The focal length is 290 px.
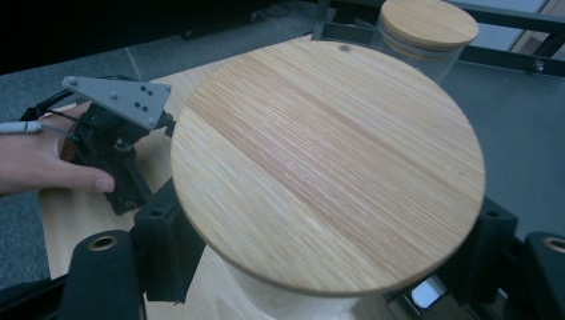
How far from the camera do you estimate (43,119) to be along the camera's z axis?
0.262 meters

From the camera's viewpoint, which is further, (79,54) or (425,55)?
(79,54)

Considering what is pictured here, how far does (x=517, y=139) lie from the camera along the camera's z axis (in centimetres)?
24.4

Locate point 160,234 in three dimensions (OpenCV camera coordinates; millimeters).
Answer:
(-27, 17, 65)

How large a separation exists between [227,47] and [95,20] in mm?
629

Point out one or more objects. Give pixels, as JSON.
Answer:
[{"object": "held jar", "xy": [293, 294]}]

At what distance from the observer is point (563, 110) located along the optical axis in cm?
26.9

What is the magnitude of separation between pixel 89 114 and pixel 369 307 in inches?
12.16

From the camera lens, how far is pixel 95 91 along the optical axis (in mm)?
217

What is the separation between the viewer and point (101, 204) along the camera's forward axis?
0.324 metres

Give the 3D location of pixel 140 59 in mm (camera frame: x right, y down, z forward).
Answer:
(-738, -526, 1507)

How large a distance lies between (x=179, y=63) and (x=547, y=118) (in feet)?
5.001

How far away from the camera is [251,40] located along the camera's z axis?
5.371ft

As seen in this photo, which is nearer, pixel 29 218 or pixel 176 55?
pixel 29 218

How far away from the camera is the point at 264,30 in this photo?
5.607ft

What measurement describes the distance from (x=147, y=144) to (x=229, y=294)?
22.3 centimetres

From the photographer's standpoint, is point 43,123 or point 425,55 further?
point 43,123

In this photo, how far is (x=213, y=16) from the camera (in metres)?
1.657
